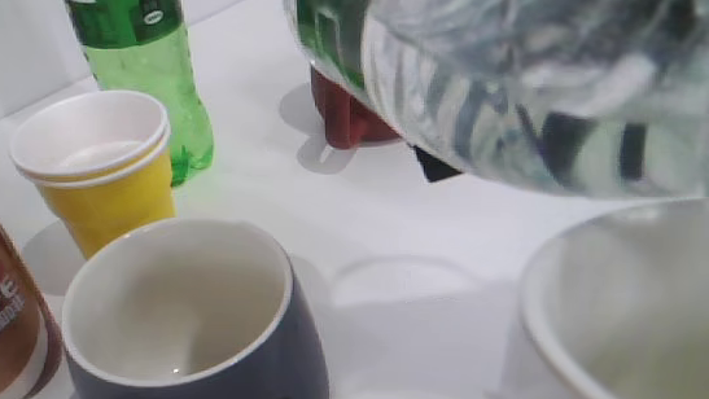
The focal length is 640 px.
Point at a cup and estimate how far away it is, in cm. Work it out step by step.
Position in the image: (88, 171)
Opposite edges: (41, 195), (169, 132)
Apparent size = sqrt((169 - 41)^2 + (195 - 132)^2) = 143 px
Physical size ≈ 6.3 cm
Distance from the camera = focal length * physical size / apparent size = 640 * 6.3 / 143 = 28.2 cm
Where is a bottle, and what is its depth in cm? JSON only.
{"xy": [131, 31], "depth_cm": 33.5}
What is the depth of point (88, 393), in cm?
19.5
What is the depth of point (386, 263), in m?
0.329
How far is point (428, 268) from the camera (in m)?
0.323
